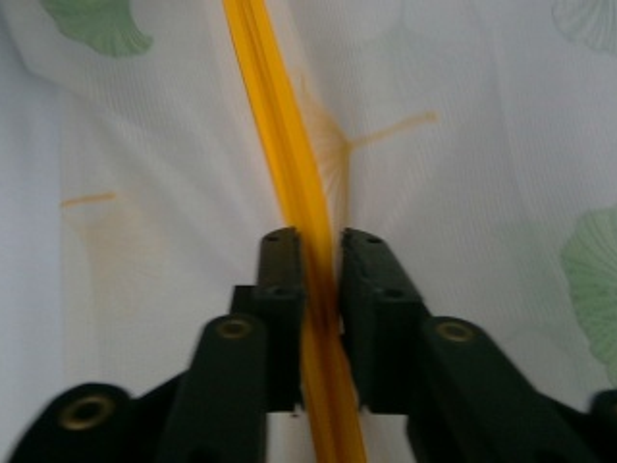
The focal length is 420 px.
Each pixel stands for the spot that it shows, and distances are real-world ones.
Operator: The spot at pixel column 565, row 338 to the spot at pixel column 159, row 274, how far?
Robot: About 0.129 m.
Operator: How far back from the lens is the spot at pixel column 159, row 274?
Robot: About 0.138 m.
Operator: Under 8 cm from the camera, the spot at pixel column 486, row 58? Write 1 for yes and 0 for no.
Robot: 0
